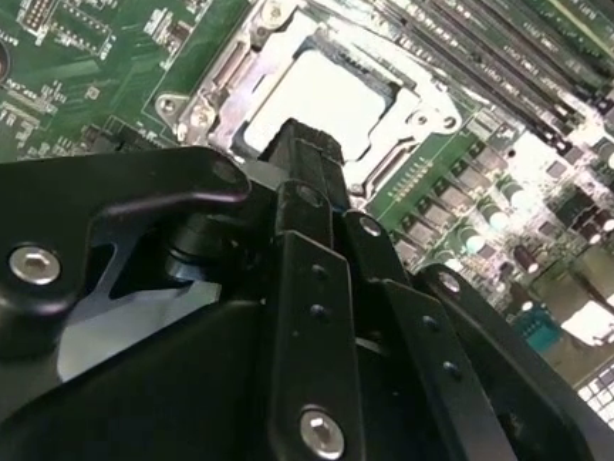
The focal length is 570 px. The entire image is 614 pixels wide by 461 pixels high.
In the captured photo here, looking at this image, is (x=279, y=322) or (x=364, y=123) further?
(x=364, y=123)

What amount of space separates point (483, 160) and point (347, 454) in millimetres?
186

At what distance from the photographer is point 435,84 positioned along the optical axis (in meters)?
0.22

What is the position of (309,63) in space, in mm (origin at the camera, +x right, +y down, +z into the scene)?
(1, -60, 200)

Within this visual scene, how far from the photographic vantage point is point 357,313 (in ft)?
0.36

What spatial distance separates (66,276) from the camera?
0.07 m

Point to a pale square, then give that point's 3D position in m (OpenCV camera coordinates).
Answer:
[330, 106], at (0.009, -0.047, 0.210)

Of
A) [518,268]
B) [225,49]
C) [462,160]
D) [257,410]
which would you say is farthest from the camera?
[518,268]

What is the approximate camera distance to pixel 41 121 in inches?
8.20

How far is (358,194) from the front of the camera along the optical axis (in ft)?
0.78

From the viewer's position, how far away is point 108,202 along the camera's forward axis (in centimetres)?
8.9

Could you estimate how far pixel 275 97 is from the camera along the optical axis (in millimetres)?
206

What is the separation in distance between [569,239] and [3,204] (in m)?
0.25

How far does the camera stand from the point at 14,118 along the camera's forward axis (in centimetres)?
20.6

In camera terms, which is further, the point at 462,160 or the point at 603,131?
the point at 462,160

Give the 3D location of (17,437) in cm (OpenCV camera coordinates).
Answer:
(-2.9, 2.1, 5.6)

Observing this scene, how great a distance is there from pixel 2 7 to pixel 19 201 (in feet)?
0.47
